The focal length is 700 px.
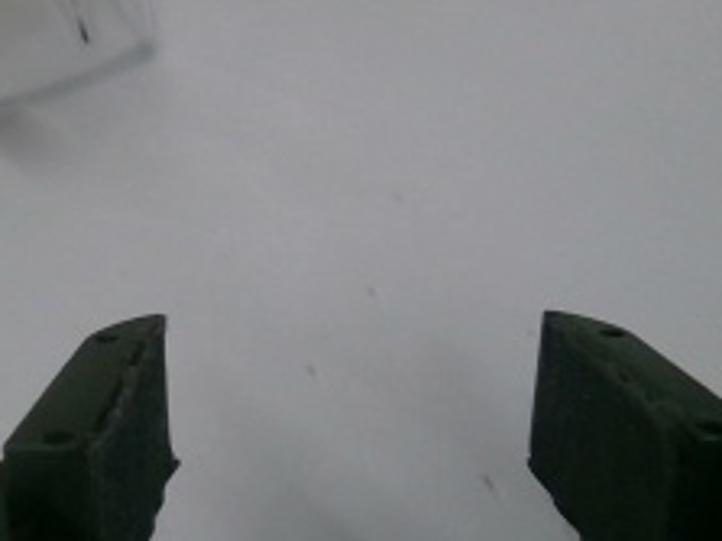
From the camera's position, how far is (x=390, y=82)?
0.731ft

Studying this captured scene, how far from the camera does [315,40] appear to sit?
234 mm

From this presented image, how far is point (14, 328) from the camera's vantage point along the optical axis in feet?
0.549

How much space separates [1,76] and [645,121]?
200 millimetres

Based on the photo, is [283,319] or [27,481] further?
[283,319]

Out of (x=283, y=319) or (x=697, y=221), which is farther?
(x=697, y=221)

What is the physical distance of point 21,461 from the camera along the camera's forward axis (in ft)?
0.210

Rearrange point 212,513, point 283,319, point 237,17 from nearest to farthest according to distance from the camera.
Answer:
point 212,513 < point 283,319 < point 237,17

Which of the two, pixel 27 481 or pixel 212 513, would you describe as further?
pixel 212 513

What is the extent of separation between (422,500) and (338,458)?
0.065 ft

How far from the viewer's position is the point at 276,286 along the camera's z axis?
178mm

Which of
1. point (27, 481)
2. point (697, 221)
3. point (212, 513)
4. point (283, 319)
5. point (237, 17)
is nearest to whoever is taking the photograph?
point (27, 481)

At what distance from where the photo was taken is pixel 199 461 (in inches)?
5.91

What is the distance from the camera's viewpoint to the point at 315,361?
16.6 centimetres

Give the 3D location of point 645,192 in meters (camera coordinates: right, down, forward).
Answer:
(0.077, -0.021, 0.201)

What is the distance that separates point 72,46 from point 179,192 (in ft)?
0.254

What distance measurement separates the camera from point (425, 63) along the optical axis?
22.9 cm

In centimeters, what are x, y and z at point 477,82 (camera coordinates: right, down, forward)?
(3.5, -5.7, 22.4)

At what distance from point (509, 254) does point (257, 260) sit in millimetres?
65

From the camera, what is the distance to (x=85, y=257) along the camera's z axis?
18.1 cm

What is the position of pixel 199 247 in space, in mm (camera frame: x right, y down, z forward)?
(-43, -6, 184)

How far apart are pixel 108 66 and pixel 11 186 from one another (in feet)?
0.180

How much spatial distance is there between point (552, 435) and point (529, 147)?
127mm
